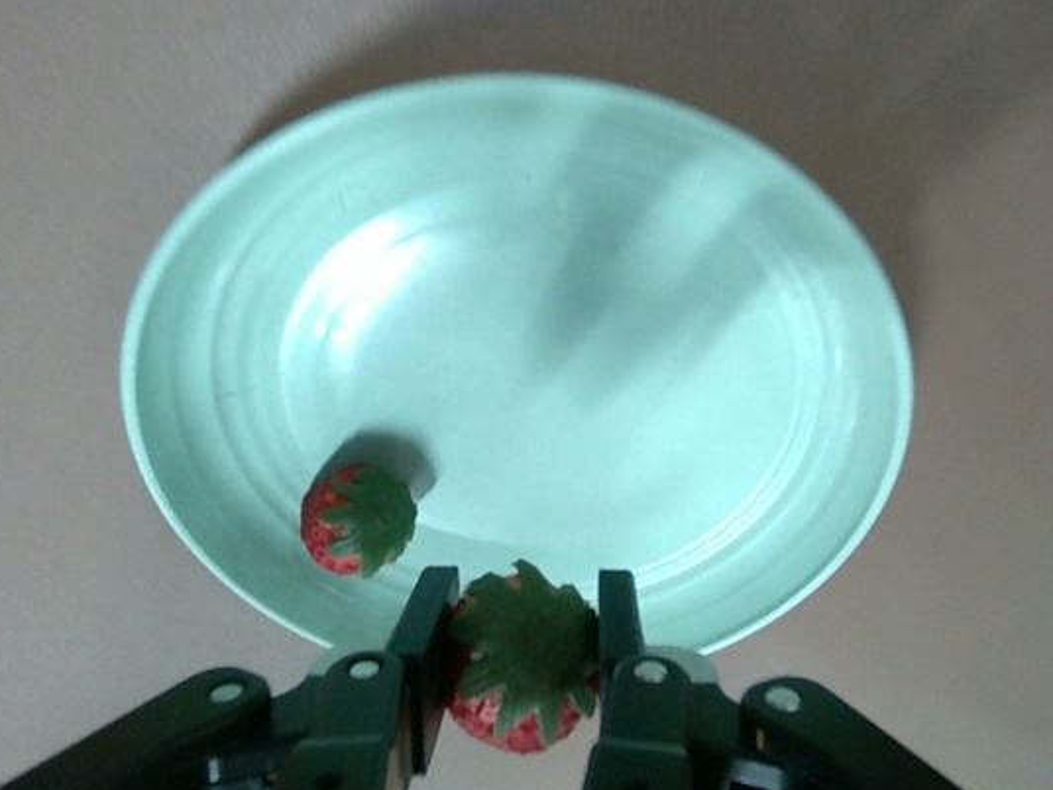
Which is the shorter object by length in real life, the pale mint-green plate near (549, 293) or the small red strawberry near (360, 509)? the small red strawberry
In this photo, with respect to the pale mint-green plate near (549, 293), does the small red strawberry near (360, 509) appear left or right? left
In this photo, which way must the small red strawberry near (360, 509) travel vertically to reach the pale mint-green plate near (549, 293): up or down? up
